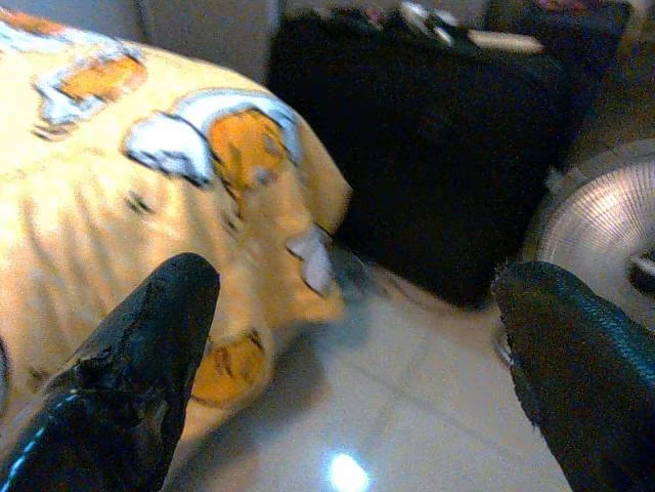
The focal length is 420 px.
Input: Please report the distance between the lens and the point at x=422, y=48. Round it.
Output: 33in
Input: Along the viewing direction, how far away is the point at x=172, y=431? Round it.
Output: 3in
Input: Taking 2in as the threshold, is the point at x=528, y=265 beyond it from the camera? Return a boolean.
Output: true
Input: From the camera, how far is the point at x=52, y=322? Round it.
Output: 16in
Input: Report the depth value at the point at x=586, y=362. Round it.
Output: 3in
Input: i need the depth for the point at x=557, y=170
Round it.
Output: 39in
